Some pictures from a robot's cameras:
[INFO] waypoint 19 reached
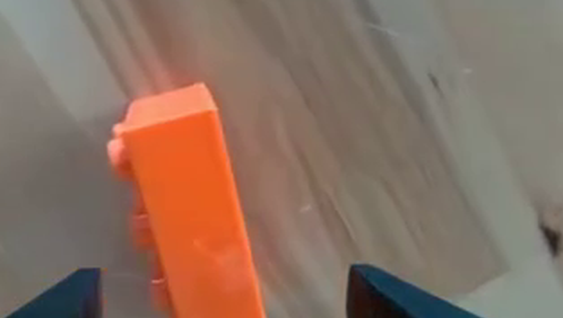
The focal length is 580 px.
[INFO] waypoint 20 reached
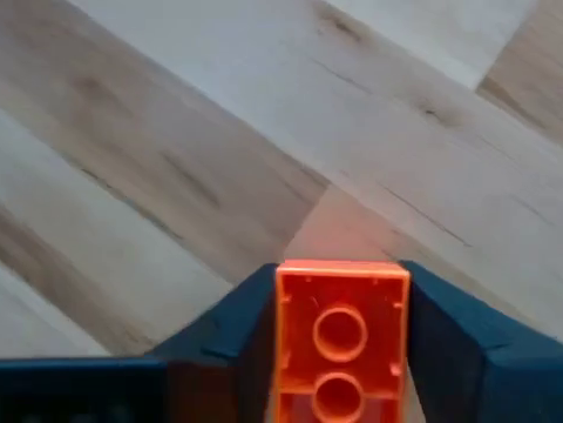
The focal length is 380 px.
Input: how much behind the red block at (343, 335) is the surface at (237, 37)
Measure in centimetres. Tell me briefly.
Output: That's about 2.8 centimetres.
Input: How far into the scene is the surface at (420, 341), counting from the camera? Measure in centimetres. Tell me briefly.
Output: The surface at (420, 341) sits about 8.2 centimetres away.
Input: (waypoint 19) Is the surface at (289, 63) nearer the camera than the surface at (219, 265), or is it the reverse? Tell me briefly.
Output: That's the surface at (219, 265).
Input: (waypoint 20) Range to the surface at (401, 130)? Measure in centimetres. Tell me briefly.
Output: Depth: 10.8 centimetres.
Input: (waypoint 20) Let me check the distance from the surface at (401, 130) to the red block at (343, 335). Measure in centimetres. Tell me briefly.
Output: Around 5.9 centimetres, point to point.
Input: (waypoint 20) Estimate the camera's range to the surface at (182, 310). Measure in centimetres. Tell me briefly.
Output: Roughly 12.2 centimetres from the viewpoint.
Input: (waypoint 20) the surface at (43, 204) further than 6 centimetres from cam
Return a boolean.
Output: true
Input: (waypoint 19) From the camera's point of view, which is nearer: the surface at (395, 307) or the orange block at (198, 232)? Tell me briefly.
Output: The surface at (395, 307) is closer to the camera.
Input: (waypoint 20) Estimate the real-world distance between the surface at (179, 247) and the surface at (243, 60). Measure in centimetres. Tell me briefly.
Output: I'd say 6.2 centimetres.
